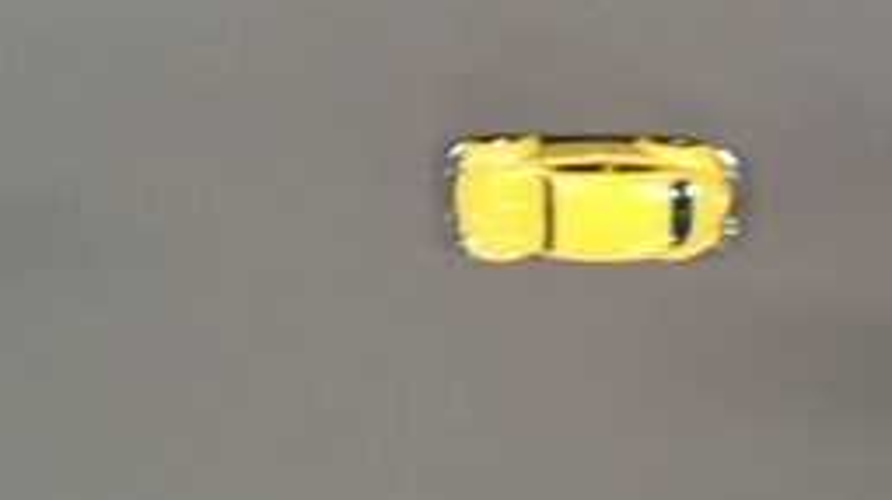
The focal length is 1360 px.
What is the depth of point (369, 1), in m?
0.517
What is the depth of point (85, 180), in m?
0.532
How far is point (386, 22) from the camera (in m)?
0.518
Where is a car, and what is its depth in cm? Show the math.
Location: (596, 204)
Opposite edges: (449, 201), (739, 201)
Span in pixels = 739 - 449 = 290 px
Actual span ≈ 11.0 cm
Depth = focal length * actual span / span in pixels = 1360 * 11.0 / 290 = 51.6 cm
